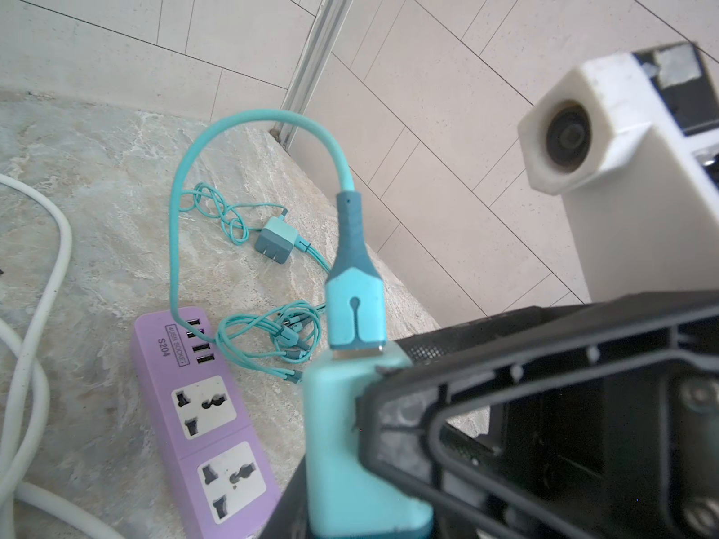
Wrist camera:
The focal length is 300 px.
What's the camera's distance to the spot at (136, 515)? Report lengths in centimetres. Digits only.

17.7

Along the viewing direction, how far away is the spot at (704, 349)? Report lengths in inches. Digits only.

2.4

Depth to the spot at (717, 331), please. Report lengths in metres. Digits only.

0.060

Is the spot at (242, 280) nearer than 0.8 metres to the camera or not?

Yes

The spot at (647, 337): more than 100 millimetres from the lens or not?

No

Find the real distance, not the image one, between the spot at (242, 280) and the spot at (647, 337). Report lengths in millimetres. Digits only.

337

